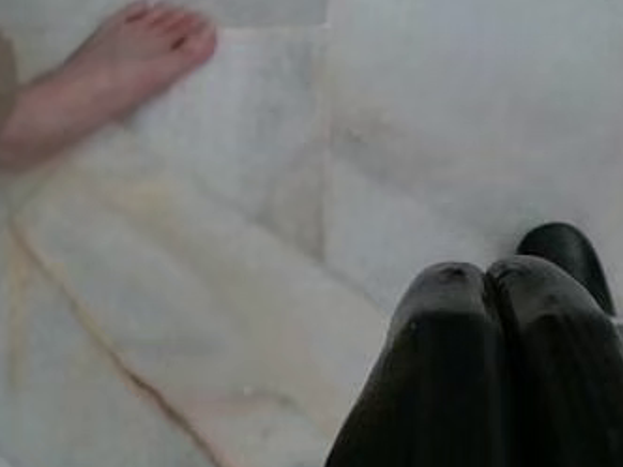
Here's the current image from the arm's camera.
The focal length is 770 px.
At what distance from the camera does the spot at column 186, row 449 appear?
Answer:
Approx. 72 cm
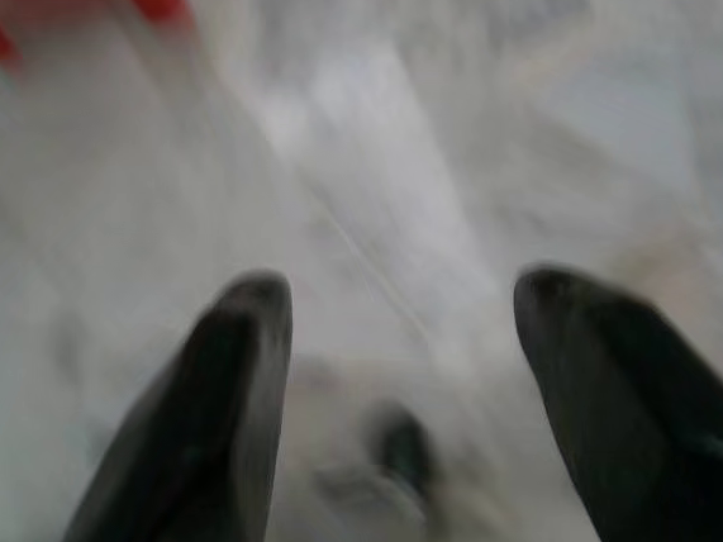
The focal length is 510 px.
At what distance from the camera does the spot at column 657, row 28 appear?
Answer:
Approx. 82 cm
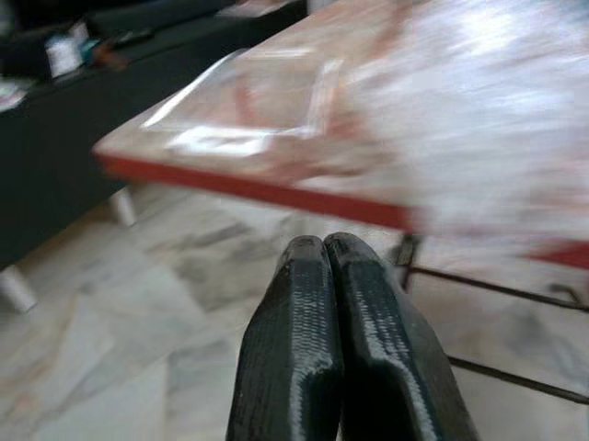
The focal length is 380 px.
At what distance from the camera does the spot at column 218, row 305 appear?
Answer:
Approx. 102 cm
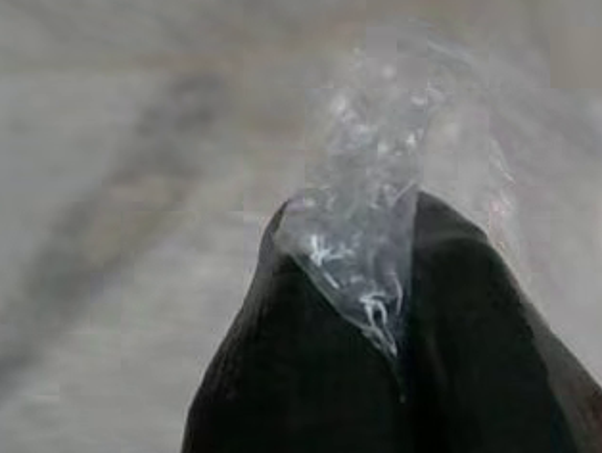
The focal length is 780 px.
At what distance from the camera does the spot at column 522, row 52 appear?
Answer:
Approx. 78 cm
